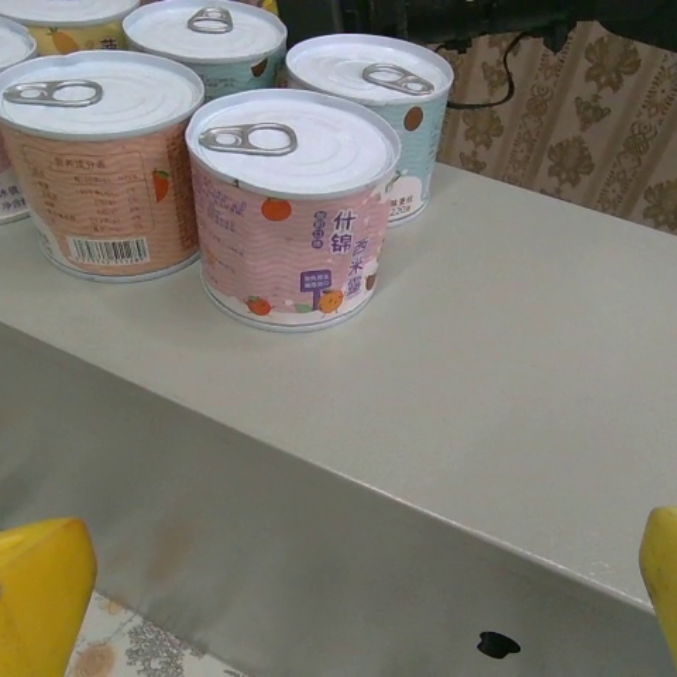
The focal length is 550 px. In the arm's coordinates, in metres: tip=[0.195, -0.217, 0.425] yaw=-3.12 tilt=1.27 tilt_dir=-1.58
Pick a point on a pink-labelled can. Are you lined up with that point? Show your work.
Pink-labelled can: at (292, 165)
Where the gripper would land, going straight down: (341, 655)
Gap right in the image ≈ -0.022 m
Gap up in the image ≈ 0.129 m
Image right, in the arm's axes = (cos(yaw), sin(yaw)) = (cos(-3.12), sin(-3.12)) = (-1.000, -0.022)
Image up, in the arm's axes = (-sin(yaw), cos(yaw)) = (0.022, -1.000)
Move = gap right * image right + gap up * image up = -0.022 * (-1.000, -0.022) + 0.129 * (0.022, -1.000) = (0.025, -0.129) m
Target = tip + move = (0.195, -0.217) + (0.025, -0.129) = (0.220, -0.346) m
Length of the move = sqrt(0.025^2 + (-0.129)^2) = 0.131 m
Lined up (within 0.02 m)? 0.131 >= 0.02, so no
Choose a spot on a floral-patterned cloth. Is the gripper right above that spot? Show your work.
Floral-patterned cloth: at (120, 645)
Where the gripper would land, going straight down: (341, 655)
Gap right in the image ≈ -0.155 m
Gap up in the image ≈ 0.103 m
Image right, in the arm's axes = (cos(yaw), sin(yaw)) = (cos(-3.12), sin(-3.12)) = (-1.000, -0.022)
Image up, in the arm's axes = (-sin(yaw), cos(yaw)) = (0.022, -1.000)
Move = gap right * image right + gap up * image up = -0.155 * (-1.000, -0.022) + 0.103 * (0.022, -1.000) = (0.157, -0.100) m
Target = tip + move = (0.195, -0.217) + (0.157, -0.100) = (0.352, -0.317) m
Length of the move = sqrt(0.157^2 + (-0.100)^2) = 0.186 m
Lined up (within 0.02 m)? 0.186 >= 0.02, so no
